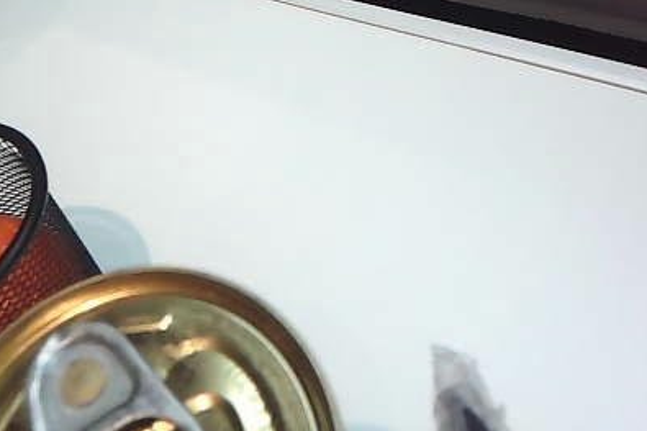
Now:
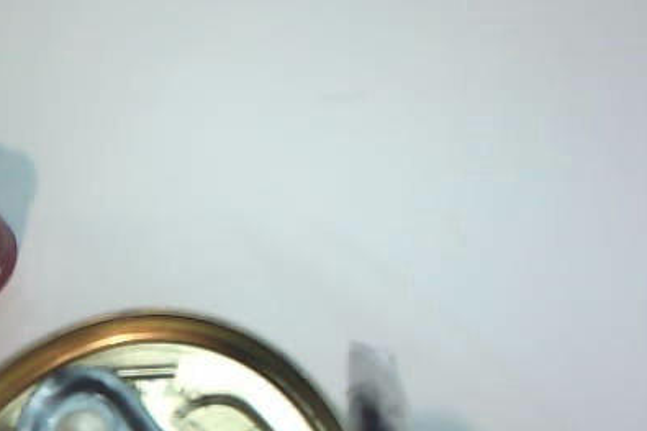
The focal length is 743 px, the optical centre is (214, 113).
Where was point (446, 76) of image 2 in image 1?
out of view
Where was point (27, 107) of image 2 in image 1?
[419, 398]
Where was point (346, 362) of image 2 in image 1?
out of view
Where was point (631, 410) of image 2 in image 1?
out of view
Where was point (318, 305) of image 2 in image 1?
out of view
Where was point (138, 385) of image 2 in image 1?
moved
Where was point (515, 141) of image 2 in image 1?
out of view
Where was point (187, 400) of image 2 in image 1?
moved
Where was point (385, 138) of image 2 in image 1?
out of view
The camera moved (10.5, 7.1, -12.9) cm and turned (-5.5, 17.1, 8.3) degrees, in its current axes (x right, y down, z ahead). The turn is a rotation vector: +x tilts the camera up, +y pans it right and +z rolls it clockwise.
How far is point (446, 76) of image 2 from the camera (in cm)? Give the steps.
Match in image 1: out of view, so can't triangulate
Depth ≈ 38.5 cm
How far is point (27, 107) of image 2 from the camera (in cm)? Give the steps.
Match in image 1: (419, 398)
Lens distortion: small
With the camera's turn undone = (419, 398) rotated by (5.5, -17.1, -8.3) degrees = (221, 294)
Shift in x = 221 - 27 = 194 px
Pixels from centre = 221 - 214 = 7 px
Depth = (focal length × move right - pixels from centre × move ahead) / shift = (743 × 10.5 - 7 × (-12.9)) / 194 = (7801.5 - (-90.3)) / 194 = 7891.8 / 194 = 40.7 cm
